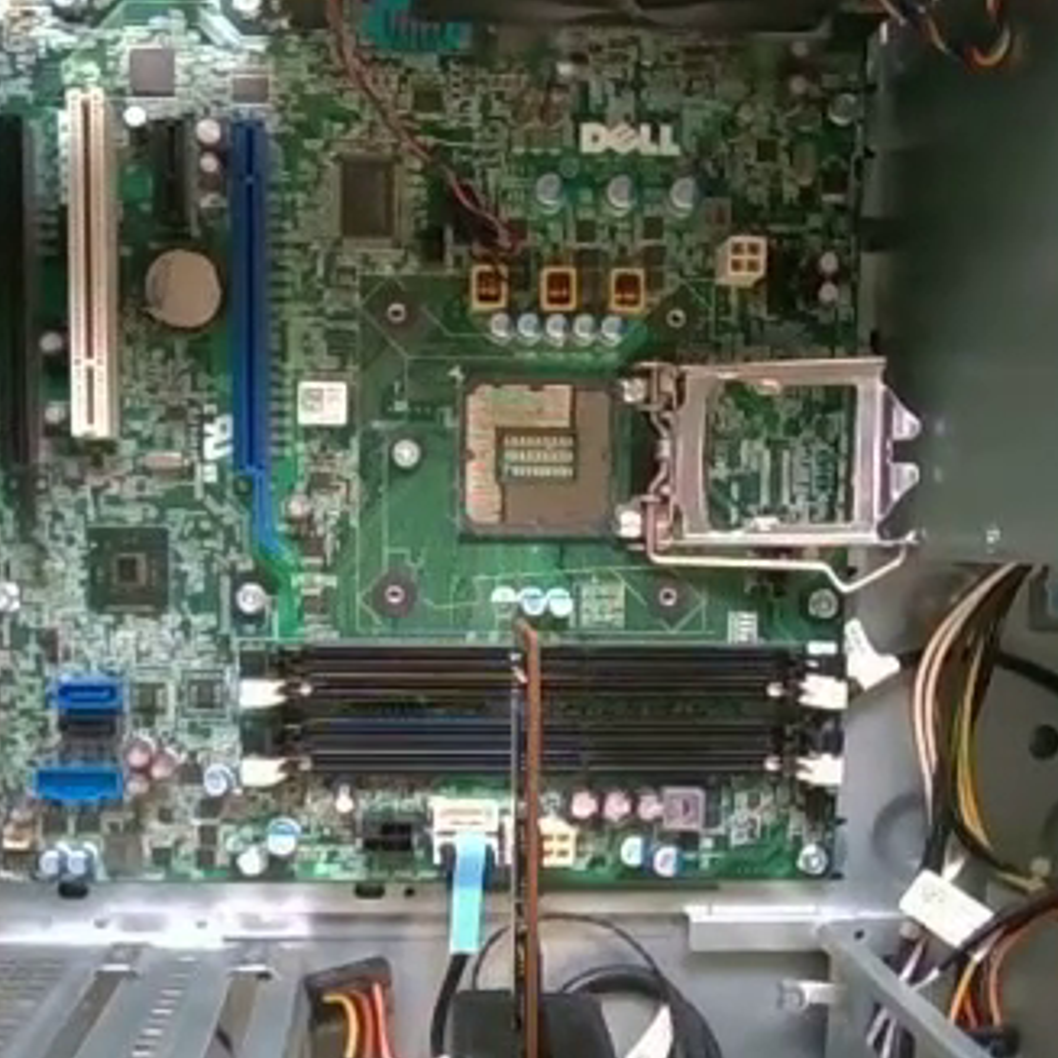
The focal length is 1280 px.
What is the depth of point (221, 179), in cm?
33.0
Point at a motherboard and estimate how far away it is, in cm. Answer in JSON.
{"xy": [308, 299], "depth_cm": 33.8}
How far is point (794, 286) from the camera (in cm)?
34.0
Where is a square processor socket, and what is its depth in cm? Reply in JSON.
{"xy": [538, 441], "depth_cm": 34.3}
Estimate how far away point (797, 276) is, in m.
0.340
